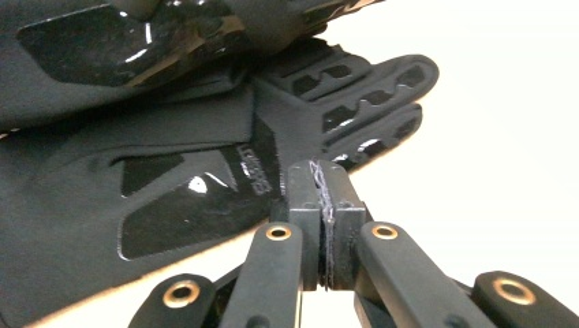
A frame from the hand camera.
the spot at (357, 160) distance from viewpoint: 152 mm
